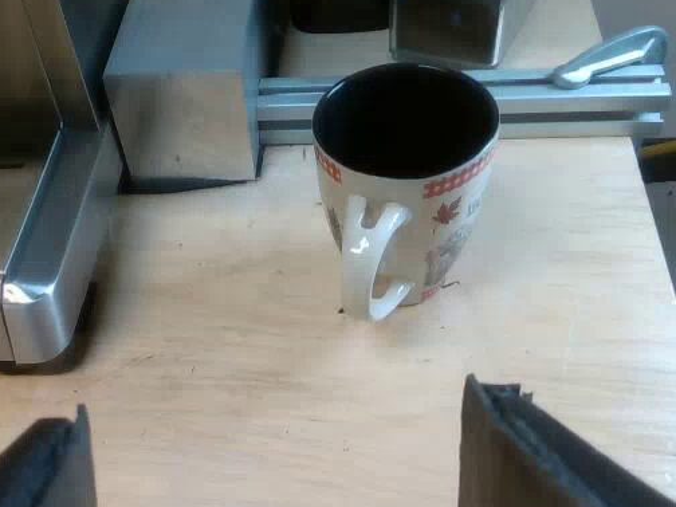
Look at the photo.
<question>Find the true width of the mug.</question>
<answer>2.9 inches</answer>
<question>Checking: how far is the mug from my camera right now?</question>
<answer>13.5 inches</answer>
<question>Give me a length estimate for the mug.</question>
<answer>4.5 inches</answer>
